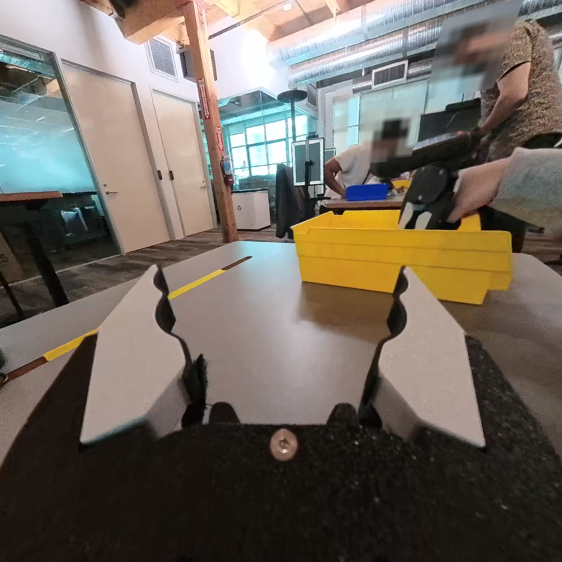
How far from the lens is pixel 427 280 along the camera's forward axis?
333 mm

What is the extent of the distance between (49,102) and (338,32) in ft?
13.233

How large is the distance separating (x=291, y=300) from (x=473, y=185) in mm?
288

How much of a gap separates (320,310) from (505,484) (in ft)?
0.960

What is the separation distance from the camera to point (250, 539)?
0.126ft

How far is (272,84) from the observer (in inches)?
171.62

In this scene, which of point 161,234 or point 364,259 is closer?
point 364,259

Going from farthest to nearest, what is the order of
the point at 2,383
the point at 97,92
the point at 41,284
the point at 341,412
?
the point at 97,92
the point at 41,284
the point at 2,383
the point at 341,412

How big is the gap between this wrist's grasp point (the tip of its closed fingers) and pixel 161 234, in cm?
468.3

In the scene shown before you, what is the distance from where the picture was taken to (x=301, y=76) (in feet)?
15.121

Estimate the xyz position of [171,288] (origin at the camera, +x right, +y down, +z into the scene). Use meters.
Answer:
(-0.215, 0.015, 0.463)

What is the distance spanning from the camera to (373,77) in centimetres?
495.1

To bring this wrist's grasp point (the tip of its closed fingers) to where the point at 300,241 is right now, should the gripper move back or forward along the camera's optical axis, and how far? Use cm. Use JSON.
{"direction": "forward", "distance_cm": 25.0}

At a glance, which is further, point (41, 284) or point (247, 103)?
point (247, 103)

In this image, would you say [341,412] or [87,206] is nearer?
[341,412]

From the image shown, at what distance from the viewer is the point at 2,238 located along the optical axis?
2665 millimetres

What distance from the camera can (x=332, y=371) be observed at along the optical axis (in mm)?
230

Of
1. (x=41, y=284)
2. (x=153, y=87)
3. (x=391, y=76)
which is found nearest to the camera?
(x=41, y=284)

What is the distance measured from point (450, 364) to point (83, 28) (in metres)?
4.980

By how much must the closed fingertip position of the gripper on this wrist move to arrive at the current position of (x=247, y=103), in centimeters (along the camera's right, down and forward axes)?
(-68.9, -364.0, 469.5)

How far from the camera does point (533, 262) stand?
1.455 feet

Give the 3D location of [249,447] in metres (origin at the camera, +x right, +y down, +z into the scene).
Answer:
(-0.007, 0.035, 0.049)

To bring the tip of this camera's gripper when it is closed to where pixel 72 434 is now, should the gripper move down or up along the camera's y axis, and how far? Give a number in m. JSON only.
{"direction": "down", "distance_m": 0.051}

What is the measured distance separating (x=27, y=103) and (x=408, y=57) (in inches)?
239.91

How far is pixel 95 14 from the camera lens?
3.046 m

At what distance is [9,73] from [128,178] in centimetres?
139.9

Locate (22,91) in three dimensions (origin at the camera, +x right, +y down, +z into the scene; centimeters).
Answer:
(-286.3, -209.9, 261.1)
